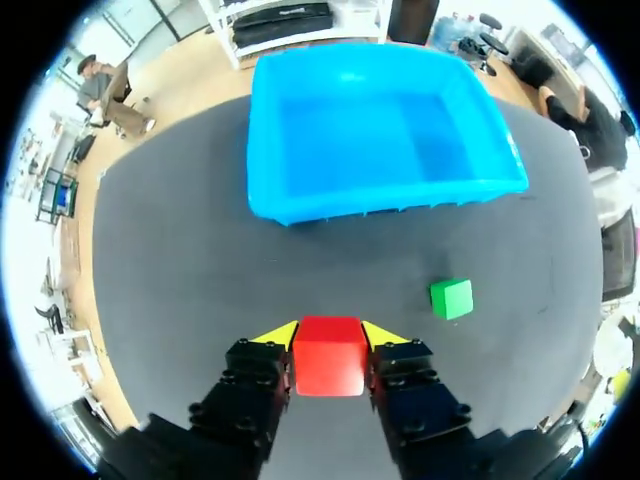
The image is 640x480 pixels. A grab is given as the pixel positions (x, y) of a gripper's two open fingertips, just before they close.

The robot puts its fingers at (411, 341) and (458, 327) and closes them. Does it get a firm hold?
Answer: No

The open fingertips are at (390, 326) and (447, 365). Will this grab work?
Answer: No

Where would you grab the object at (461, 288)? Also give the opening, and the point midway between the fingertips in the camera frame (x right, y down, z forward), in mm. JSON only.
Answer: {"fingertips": [[443, 264], [452, 326]], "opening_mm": 63, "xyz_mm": [113, 49, 173]}

